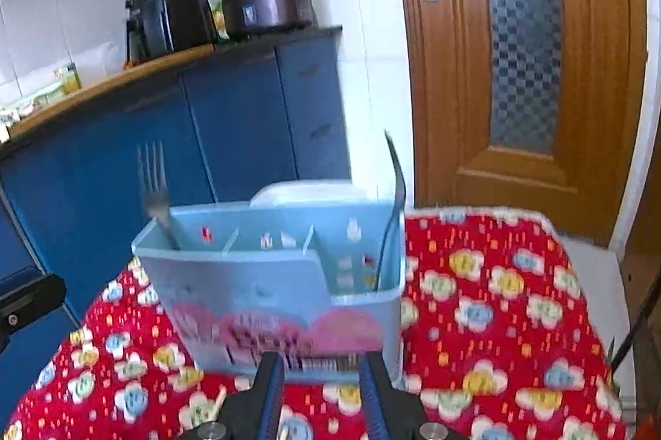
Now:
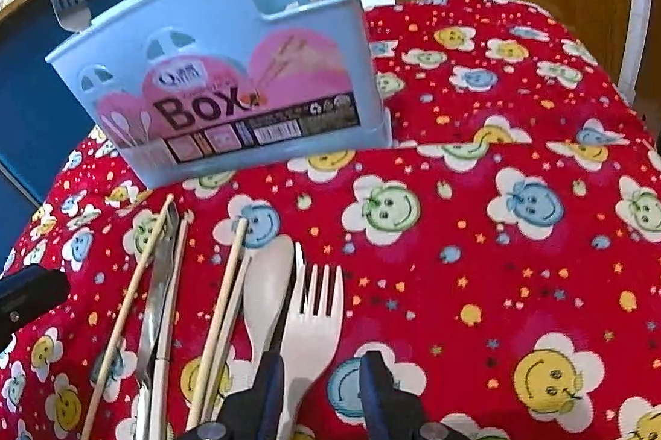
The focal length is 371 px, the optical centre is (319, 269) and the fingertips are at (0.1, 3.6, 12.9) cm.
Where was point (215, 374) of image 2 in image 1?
out of view
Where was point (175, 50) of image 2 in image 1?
[255, 300]
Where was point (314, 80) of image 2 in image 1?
[357, 342]
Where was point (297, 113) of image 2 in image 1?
[337, 357]
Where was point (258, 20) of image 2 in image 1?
[326, 301]
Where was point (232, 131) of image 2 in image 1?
[285, 358]
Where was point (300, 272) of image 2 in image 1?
out of view
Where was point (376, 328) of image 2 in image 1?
out of view
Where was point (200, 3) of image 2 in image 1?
[284, 276]
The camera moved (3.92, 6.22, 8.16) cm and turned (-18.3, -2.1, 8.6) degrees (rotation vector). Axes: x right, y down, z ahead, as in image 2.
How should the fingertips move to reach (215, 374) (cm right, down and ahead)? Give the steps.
Same point in image 1: out of view, so can't triangulate
Depth by eye ≈ 16.0 cm
Right of the camera ≈ -4.8 cm
Down from the camera ≈ 4.8 cm
Offset = (right, down, depth) − fingertips = (-4.8, 4.8, 16.0) − (0.1, 3.6, 12.9) = (-4.9, 1.2, 3.1) cm
Between the fingers? no
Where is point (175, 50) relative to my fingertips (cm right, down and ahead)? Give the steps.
Same point in image 1: (255, 300)
Lens distortion: too large to triangulate
Depth by eye ≈ 15.7 cm
Right of the camera ≈ -7.5 cm
Down from the camera ≈ -11.3 cm
Offset = (right, down, depth) − fingertips = (-7.5, -11.3, 15.7) − (0.1, 3.6, 12.9) = (-7.6, -14.9, 2.8) cm
Between the fingers? no
